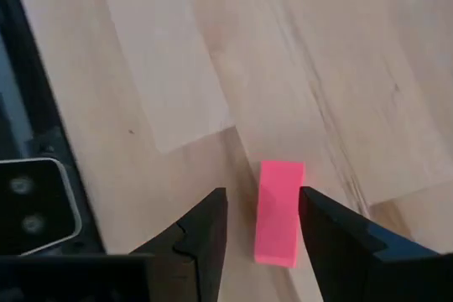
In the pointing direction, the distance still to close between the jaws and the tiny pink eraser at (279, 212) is 8 mm.
